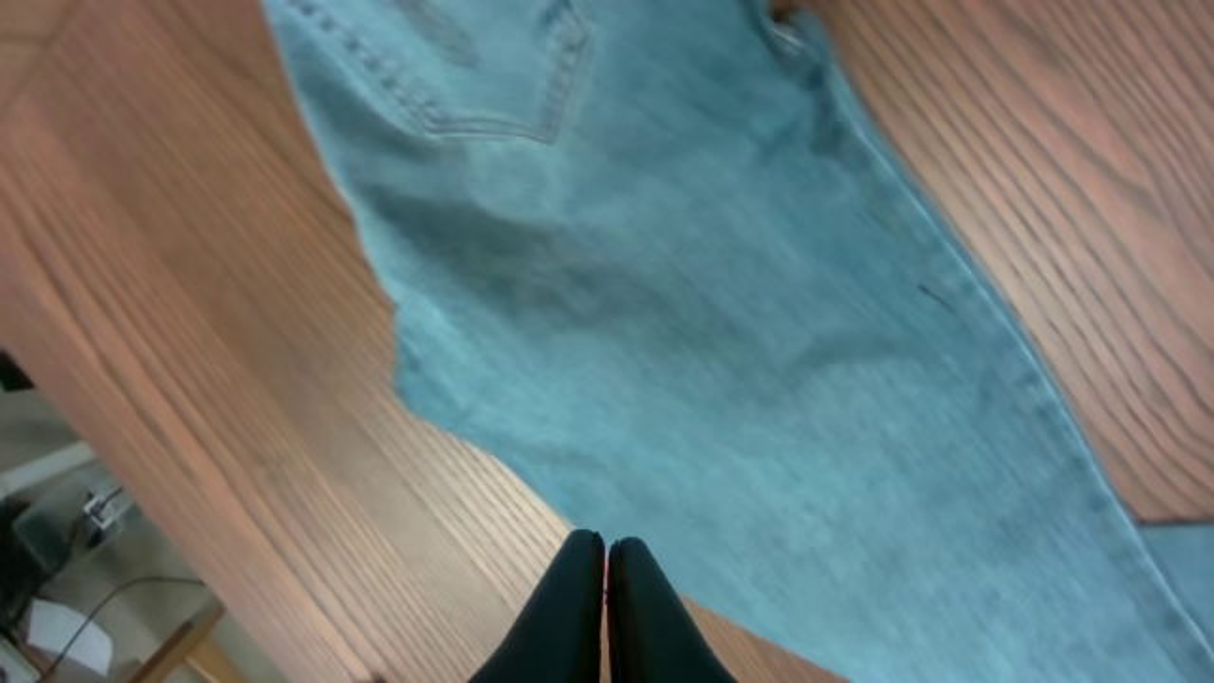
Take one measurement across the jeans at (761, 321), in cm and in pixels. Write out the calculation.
Actual size ~ 23.4 cm
Edge pixels: (540, 493), (923, 197)
Size in pixels = sqrt((923 - 540)**2 + (493 - 197)**2) = 484 px
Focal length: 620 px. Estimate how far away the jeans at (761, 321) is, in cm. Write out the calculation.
Depth = focal length * actual size / size in pixels = 620 * 23.4 / 484 = 30.0 cm
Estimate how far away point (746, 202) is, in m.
0.275
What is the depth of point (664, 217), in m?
0.284
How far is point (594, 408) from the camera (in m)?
0.316
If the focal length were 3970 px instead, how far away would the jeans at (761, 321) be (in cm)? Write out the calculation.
Depth = focal length * actual size / size in pixels = 3970 * 23.4 / 484 = 191.9 cm
